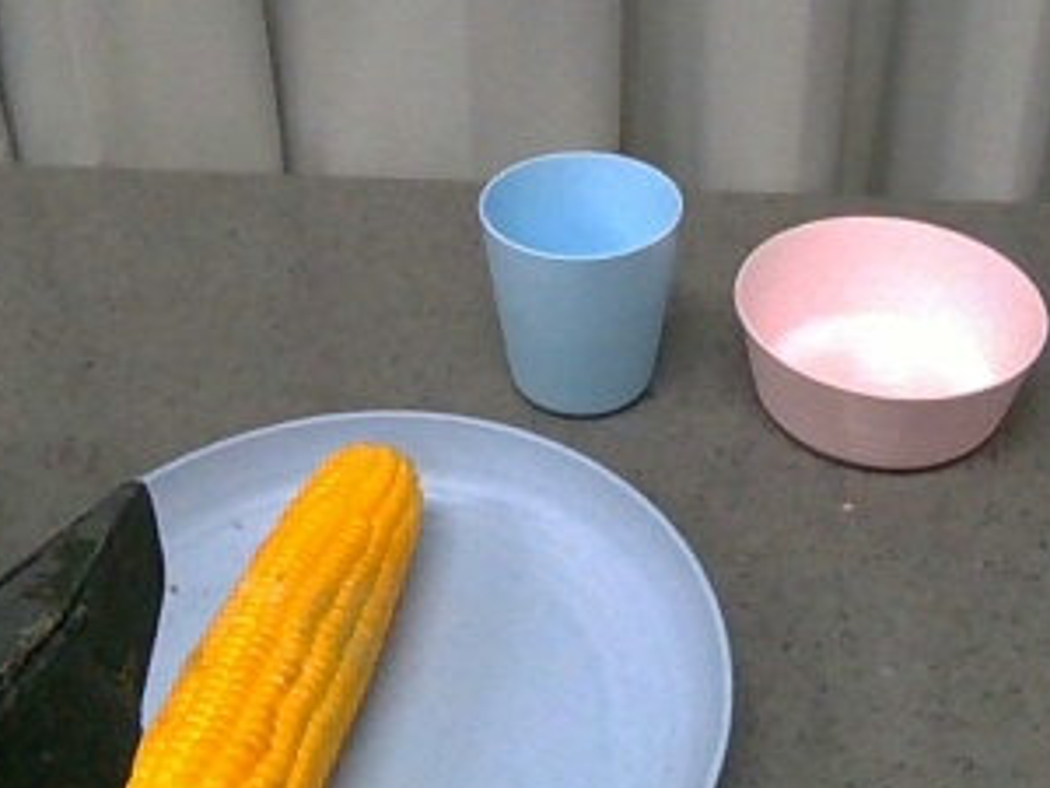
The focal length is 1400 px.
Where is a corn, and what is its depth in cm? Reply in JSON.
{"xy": [271, 674], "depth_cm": 37.7}
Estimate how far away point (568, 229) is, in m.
0.562
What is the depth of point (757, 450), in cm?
53.2
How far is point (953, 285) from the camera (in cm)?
57.5
